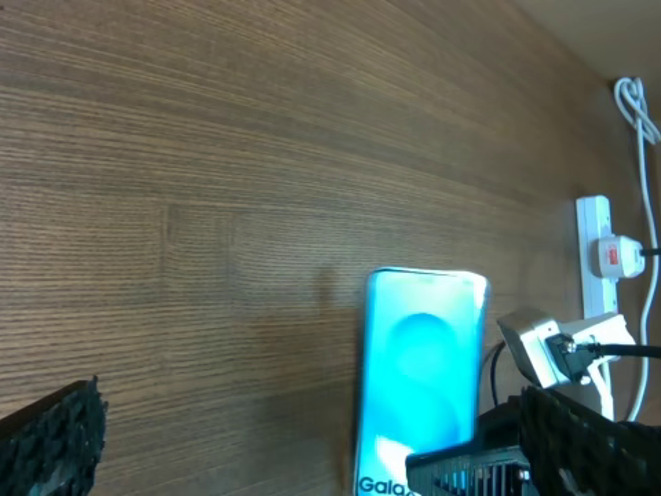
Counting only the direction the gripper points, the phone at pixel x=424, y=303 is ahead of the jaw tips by 14.6 cm.
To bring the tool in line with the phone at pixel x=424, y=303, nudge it right.
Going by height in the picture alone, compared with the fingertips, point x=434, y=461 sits lower.
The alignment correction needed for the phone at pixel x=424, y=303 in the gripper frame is 6.1 cm to the right and 6.8 cm down.
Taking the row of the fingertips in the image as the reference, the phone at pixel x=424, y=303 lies above it.
